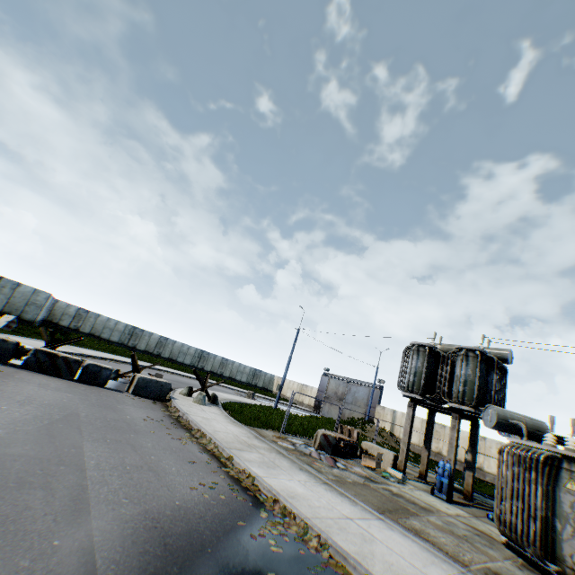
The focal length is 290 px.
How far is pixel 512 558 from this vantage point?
7.53 m

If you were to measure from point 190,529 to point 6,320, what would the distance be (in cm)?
2384

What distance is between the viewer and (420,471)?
1516 cm

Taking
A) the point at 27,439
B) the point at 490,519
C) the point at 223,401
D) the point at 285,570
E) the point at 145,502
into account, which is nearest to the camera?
the point at 285,570

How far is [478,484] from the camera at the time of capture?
65.2 feet

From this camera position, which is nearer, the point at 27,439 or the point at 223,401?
the point at 27,439

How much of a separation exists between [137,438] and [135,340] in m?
38.5

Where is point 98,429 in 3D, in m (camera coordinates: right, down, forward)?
(-4.88, 3.67, 7.41)

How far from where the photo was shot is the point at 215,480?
6707mm

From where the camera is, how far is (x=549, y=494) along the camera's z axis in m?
7.61

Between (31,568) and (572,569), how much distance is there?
1058 cm

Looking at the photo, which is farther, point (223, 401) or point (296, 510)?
point (223, 401)

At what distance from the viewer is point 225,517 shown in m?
5.24

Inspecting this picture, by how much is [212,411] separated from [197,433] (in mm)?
4653

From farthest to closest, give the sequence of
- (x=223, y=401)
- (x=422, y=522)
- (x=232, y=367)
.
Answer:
(x=232, y=367) → (x=223, y=401) → (x=422, y=522)

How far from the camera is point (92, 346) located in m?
28.1

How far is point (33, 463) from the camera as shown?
4.90 m

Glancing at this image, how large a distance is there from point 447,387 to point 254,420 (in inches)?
411

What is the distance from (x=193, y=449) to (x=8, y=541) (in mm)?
5504

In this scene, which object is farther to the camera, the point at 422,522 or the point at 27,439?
the point at 422,522

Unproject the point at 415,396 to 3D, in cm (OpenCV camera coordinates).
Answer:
(658, 561, 1477)

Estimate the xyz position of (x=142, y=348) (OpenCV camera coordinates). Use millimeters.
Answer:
(-21228, 8873, 42062)

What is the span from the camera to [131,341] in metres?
41.3
